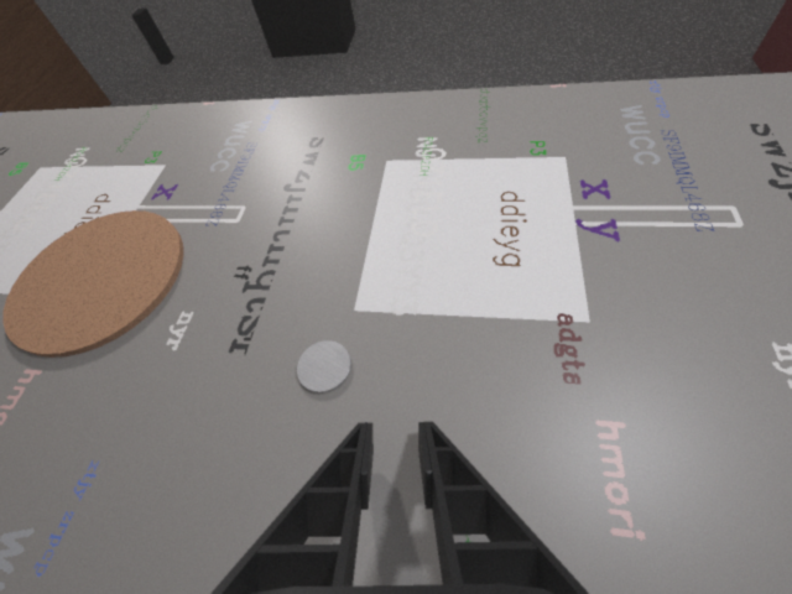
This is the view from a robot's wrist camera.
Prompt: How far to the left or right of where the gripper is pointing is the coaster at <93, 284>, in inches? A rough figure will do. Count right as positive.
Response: -6

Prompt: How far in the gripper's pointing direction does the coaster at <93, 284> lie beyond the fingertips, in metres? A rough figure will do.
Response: 0.07

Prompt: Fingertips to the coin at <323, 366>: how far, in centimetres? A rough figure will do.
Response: 4

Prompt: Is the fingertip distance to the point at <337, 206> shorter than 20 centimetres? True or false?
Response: True.

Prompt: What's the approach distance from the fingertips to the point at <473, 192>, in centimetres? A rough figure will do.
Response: 9

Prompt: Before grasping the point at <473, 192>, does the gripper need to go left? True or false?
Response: False.

